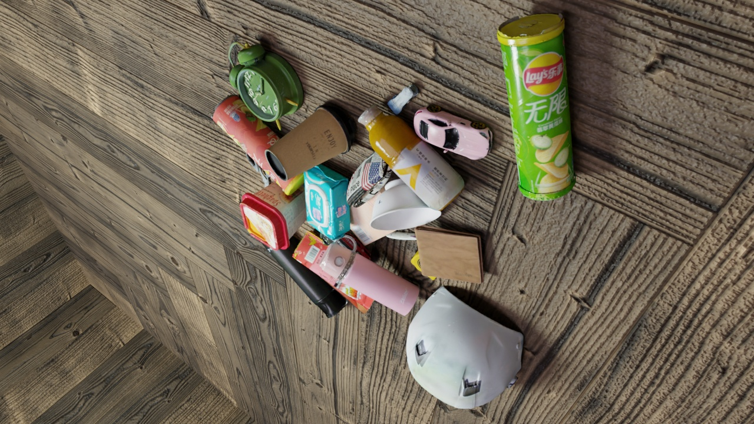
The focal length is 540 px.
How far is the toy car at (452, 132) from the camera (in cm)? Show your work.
Opposite edges: (413, 117), (491, 148)
Physical span across the line of sight ≈ 11.8 cm
Apparent span = √((491 - 413)² + (148 - 117)²) = 84 px
Depth = focal length × physical span / apparent span = 540 × 11.8 / 84 = 75.9 cm
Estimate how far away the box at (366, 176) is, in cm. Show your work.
Opposite edges: (386, 163), (348, 203)
Physical span across the line of sight ≈ 9.5 cm
Apparent span = √((386 - 348)² + (203 - 163)²) = 55 px
Depth = focal length × physical span / apparent span = 540 × 9.5 / 55 = 93.3 cm
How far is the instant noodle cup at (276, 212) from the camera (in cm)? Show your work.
Opposite edges: (272, 182), (272, 249)
Physical span across the line of sight ≈ 13.7 cm
Apparent span = 249 - 182 = 67 px
Depth = focal length × physical span / apparent span = 540 × 13.7 / 67 = 110.4 cm
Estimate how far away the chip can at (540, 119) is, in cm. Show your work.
Opposite edges: (529, 15), (542, 200)
Physical span across the line of sight ≈ 22.1 cm
Apparent span = √((542 - 529)² + (200 - 15)²) = 185 px
Depth = focal length × physical span / apparent span = 540 × 22.1 / 185 = 64.5 cm
